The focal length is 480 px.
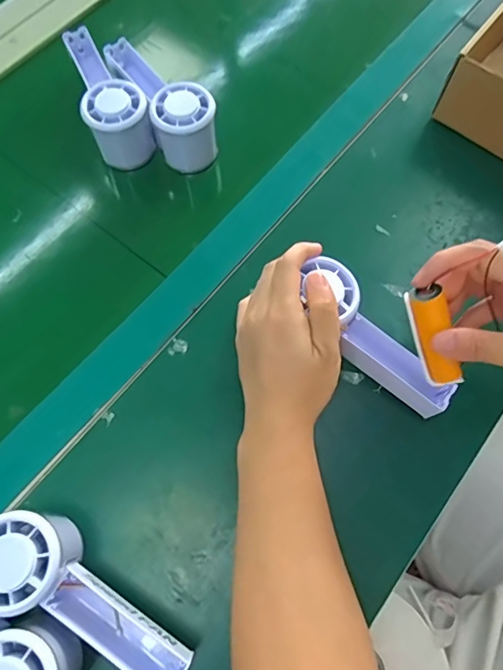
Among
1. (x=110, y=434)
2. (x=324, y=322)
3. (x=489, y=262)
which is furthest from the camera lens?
(x=110, y=434)

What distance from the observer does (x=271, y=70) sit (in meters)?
0.502

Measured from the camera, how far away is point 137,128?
1.427 ft

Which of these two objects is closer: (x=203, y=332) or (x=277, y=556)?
(x=277, y=556)

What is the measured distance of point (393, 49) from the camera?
50.2 centimetres

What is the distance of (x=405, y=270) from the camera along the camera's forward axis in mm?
421

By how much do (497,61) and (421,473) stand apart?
44.4 cm

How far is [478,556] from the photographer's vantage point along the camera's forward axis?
537mm

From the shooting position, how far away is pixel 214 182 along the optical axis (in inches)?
20.47

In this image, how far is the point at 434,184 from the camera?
46.0 cm

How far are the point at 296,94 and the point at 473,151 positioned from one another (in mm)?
192

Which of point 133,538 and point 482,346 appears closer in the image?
point 482,346

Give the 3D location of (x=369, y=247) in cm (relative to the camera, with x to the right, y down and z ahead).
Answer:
(10.7, -7.9, 43.3)

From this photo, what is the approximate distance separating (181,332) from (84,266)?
112 mm

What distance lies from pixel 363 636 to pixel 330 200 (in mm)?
345

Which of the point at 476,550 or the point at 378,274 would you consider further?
the point at 476,550

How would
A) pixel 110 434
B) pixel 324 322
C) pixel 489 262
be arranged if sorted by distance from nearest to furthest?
pixel 489 262 < pixel 324 322 < pixel 110 434

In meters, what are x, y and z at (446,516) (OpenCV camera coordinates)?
(0.227, 0.212, 0.556)

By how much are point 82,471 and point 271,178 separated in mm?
305

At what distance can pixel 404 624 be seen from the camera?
1.455 ft

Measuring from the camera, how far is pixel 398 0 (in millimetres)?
560

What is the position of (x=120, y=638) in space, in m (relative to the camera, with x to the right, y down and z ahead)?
(-0.086, 0.198, 0.311)

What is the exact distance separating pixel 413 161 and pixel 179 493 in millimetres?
377
